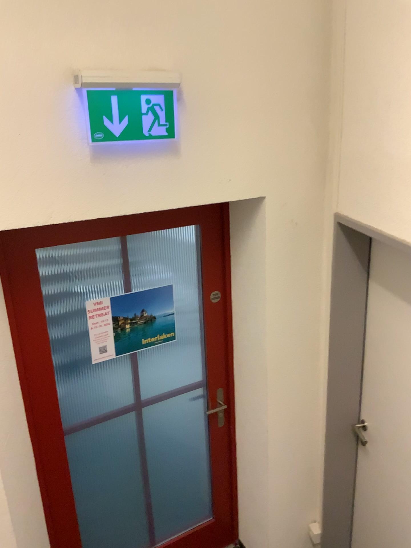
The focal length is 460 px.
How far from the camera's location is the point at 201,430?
8.13ft

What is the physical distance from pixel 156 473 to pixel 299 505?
780mm

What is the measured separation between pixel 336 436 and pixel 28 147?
1919 millimetres

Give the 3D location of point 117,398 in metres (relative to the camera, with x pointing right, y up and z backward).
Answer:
(-0.41, -0.62, -2.16)

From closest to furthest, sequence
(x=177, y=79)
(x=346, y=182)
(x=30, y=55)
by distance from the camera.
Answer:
1. (x=30, y=55)
2. (x=177, y=79)
3. (x=346, y=182)

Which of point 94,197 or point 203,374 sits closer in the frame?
point 94,197

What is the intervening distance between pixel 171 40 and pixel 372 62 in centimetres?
68

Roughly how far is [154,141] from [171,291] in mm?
906

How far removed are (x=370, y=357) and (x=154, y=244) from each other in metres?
1.67

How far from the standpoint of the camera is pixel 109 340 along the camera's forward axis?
2.05m

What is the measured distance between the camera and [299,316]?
2.16m

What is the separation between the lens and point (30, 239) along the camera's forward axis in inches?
69.4

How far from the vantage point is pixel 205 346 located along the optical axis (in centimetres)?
235

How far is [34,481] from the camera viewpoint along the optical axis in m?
1.91

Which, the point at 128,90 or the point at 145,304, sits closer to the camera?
the point at 128,90

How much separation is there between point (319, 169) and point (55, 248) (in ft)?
3.80

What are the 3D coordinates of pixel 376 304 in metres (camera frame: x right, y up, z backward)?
(0.73, -0.15, -1.95)

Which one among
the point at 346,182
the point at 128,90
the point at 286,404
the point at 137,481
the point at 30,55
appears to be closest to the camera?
the point at 30,55

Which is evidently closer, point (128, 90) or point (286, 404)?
point (128, 90)

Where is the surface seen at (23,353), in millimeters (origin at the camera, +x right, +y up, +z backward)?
(-733, -345, -1853)

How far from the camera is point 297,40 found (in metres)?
1.79

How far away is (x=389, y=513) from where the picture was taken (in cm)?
192

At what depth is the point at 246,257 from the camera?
2.11 metres
